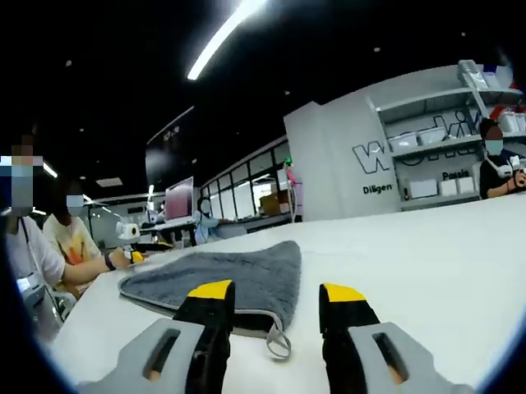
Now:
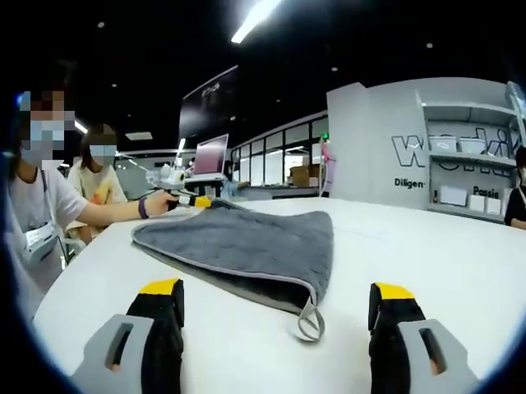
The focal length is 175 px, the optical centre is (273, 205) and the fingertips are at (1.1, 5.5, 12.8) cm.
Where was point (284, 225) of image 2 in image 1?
[253, 260]
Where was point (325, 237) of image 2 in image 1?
[291, 266]
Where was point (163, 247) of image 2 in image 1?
[149, 296]
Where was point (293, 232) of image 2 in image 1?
[262, 266]
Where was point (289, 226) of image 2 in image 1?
[258, 261]
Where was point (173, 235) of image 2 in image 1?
[155, 284]
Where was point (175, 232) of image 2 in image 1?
[157, 281]
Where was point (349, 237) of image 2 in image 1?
[318, 258]
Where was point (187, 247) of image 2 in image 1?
[170, 294]
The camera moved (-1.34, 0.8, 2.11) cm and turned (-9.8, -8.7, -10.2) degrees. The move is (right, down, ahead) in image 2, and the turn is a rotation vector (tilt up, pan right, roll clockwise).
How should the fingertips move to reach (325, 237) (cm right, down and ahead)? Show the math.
Match in image 1: (291, 266)
Lens distortion: too large to triangulate
Estimated depth ≈ 26.8 cm
Right of the camera ≈ 8.3 cm
Down from the camera ≈ 5.2 cm
Offset = (right, down, depth) − fingertips = (8.3, 5.2, 26.8) − (1.1, 5.5, 12.8) = (7.2, -0.3, 14.0) cm
Between the fingers? no
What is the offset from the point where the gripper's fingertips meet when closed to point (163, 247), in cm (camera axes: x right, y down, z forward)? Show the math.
Match in image 1: (149, 296)
Lens distortion: too large to triangulate
Estimated depth ≈ 21.8 cm
Right of the camera ≈ -16.3 cm
Down from the camera ≈ 6.3 cm
Offset = (right, down, depth) − fingertips = (-16.3, 6.3, 21.8) − (1.1, 5.5, 12.8) = (-17.4, 0.8, 9.0) cm
Between the fingers? no
